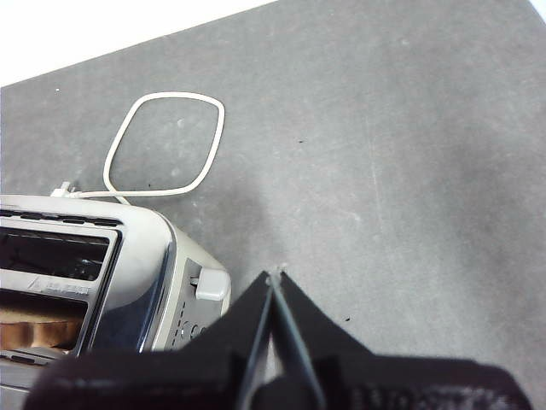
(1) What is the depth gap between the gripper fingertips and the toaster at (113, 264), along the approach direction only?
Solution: 16 centimetres
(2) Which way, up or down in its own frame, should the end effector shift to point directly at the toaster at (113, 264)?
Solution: down
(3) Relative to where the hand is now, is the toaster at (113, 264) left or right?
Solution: left
